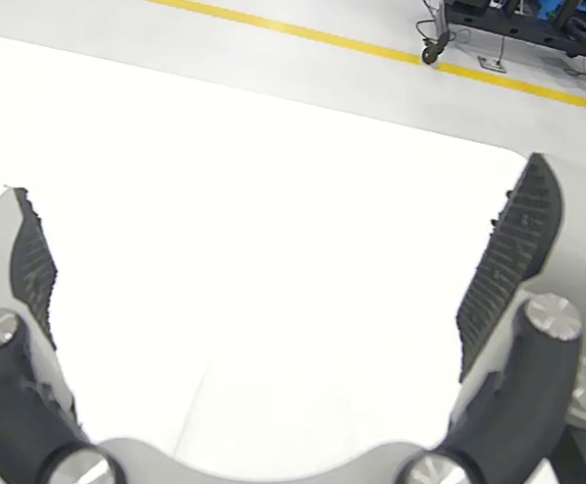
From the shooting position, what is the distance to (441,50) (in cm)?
205.9

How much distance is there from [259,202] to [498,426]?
1.104 ft

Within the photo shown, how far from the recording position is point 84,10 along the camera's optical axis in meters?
1.854

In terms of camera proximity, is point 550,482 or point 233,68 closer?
point 550,482

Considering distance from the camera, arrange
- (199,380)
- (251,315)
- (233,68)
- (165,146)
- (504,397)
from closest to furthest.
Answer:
(504,397) < (199,380) < (251,315) < (165,146) < (233,68)

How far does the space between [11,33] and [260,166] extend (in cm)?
174.1

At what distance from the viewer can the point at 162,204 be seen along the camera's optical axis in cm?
37.7

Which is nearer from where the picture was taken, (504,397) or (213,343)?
(504,397)

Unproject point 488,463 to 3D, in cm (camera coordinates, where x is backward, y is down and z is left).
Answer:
(-7.0, 2.8, -2.6)

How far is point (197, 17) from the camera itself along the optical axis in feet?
6.539

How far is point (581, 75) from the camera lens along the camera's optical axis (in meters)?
2.343

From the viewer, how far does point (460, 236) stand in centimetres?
42.7

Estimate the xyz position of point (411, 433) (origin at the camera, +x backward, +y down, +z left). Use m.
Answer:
(-0.319, 0.114, -0.074)

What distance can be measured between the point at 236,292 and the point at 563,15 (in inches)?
100.90

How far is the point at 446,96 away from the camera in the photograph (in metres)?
1.987

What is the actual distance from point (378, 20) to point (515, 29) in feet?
2.051

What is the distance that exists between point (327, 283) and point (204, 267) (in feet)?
0.296

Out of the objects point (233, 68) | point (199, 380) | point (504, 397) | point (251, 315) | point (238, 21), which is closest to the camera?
point (504, 397)

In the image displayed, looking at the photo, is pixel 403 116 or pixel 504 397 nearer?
pixel 504 397

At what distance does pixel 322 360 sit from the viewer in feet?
1.090

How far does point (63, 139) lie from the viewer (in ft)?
1.290

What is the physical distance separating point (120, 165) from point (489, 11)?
2.392 meters

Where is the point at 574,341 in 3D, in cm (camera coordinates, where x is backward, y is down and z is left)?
(-8.1, 1.5, -4.4)
